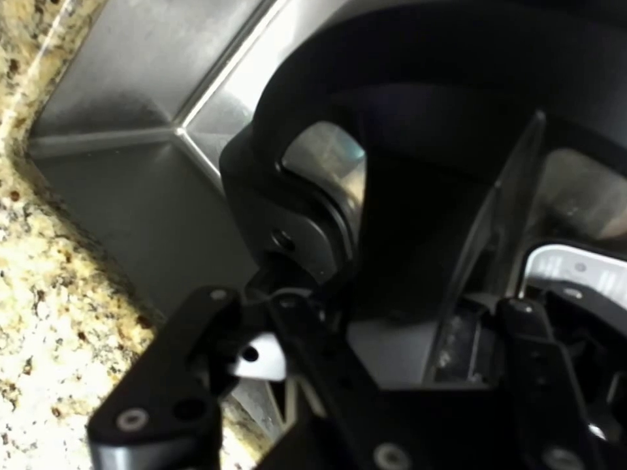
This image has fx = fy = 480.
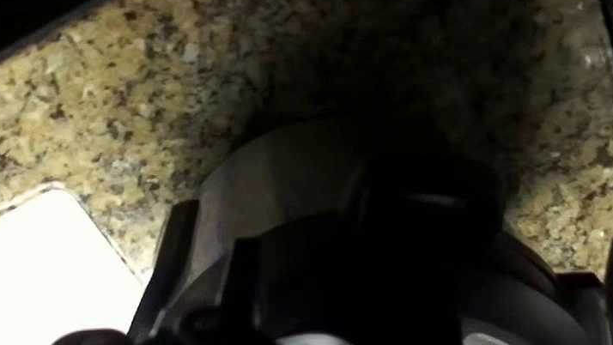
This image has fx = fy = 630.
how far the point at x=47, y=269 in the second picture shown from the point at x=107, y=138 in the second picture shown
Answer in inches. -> Around 10.9 inches.
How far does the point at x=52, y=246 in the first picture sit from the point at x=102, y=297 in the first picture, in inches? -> Around 1.4 inches.
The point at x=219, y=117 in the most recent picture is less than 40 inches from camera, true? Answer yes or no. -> Yes.
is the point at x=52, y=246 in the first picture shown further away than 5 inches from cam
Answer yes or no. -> Yes.
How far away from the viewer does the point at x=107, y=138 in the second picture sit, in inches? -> Around 17.8 inches.
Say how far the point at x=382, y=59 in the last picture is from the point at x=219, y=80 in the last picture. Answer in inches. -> Around 4.5 inches.
